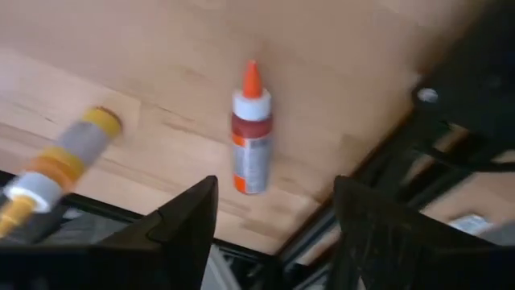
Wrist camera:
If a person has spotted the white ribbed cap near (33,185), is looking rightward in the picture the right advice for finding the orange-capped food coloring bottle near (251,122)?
yes
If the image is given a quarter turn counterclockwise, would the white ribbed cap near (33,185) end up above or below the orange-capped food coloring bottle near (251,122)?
below
